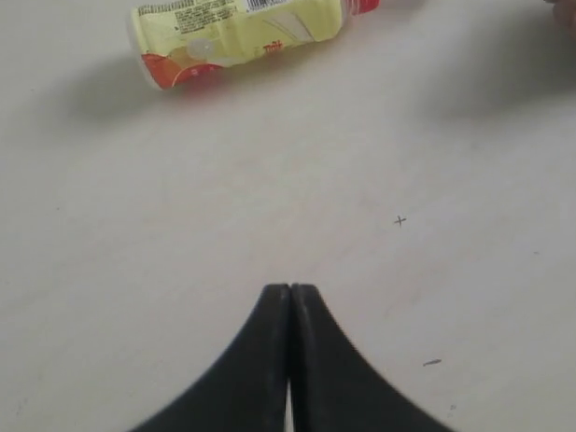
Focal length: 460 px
<question>Tell me how far into the scene the surface at column 282, row 181 sits, measured from the camera. I need it in centimetres. Tell me briefly.</question>
<answer>37.6 centimetres from the camera.</answer>
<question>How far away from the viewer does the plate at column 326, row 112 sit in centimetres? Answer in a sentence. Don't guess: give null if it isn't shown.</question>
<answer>null</answer>
<question>In this picture, how far from the camera is the surface at column 306, row 122 in centimetres? Tell me briefly.</question>
<answer>38.5 centimetres.</answer>
<question>Give a pixel on a yellow bottle, and its distance along the optical axis in centimetres. Don't guess: give null if it isn't shown.</question>
<answer>column 240, row 30, 34.4 centimetres</answer>
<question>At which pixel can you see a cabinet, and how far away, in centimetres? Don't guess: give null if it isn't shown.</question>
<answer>null</answer>
